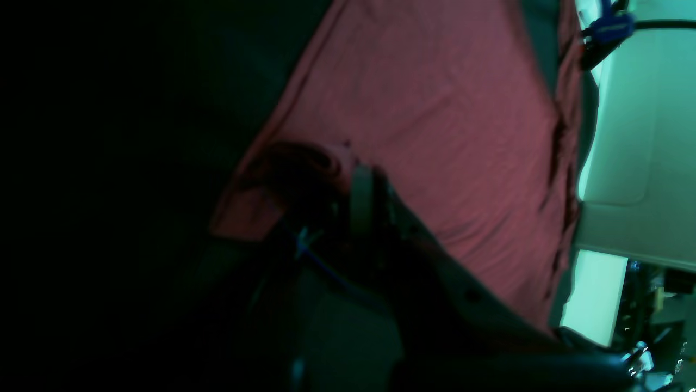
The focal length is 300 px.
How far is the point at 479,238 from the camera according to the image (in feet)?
1.138

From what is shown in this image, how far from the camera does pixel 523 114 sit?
39.0cm

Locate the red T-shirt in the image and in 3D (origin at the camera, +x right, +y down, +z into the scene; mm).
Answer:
(435, 109), at (74, -81, 267)

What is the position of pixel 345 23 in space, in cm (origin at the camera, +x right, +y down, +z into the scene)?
(-0.6, -11.7, 19.6)

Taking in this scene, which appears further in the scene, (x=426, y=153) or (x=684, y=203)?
(x=684, y=203)

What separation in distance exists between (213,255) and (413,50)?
0.701 ft

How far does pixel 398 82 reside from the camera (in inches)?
9.16

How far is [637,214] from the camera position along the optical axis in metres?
0.624

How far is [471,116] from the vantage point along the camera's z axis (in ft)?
1.008

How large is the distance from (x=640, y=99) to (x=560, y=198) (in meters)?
0.385

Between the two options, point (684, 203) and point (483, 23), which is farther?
point (684, 203)

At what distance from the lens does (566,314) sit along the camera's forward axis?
0.703 meters

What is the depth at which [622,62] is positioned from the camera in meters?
0.713

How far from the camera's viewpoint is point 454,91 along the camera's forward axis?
28.3cm

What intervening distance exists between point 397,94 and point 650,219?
707 mm

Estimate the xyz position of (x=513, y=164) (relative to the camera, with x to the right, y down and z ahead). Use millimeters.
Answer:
(210, -46, 386)

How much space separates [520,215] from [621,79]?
0.590 meters

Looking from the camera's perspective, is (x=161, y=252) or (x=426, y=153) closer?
(x=161, y=252)
